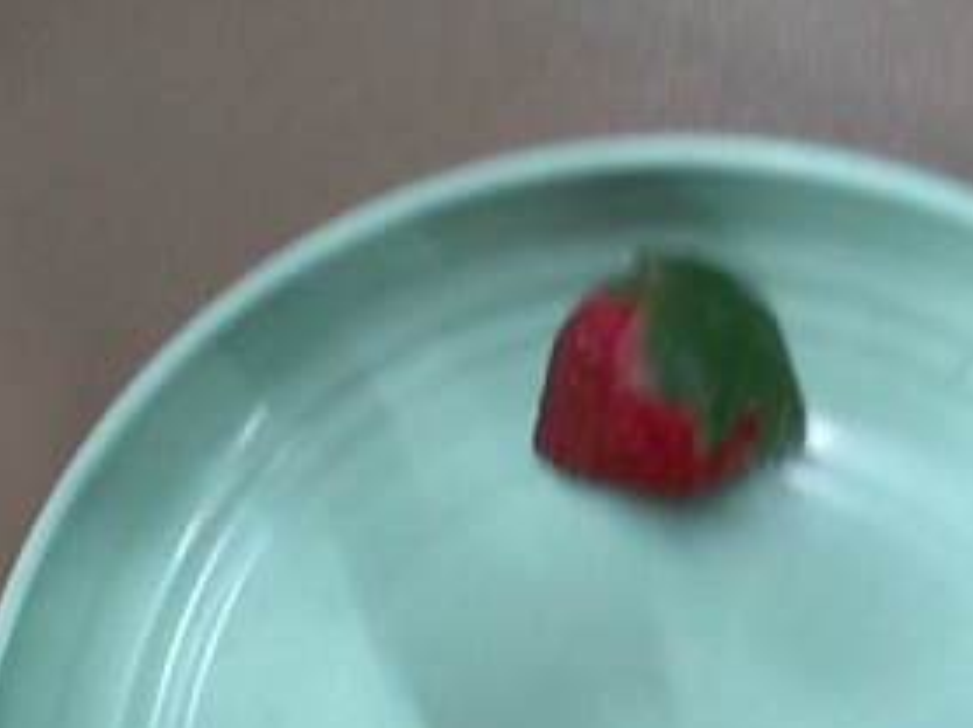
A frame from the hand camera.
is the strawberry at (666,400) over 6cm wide no
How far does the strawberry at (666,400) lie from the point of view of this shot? approx. 16.9cm
